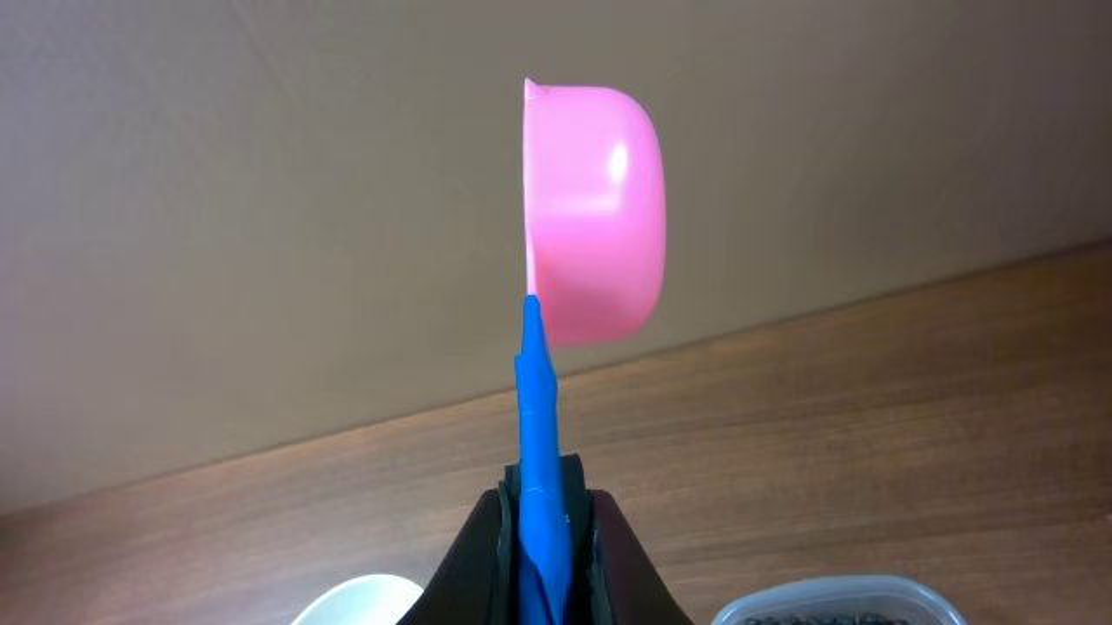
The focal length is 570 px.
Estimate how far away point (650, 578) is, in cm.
6.5
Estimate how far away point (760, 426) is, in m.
0.542
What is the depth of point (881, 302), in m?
0.592
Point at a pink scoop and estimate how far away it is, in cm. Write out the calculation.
Location: (588, 146)
Edge pixels: (594, 87), (594, 342)
Apparent size = 342 − 87 = 255 px
True size ≈ 6.5 cm
Depth = focal length × true size ÷ apparent size = 570 × 6.5 ÷ 255 = 14.5 cm
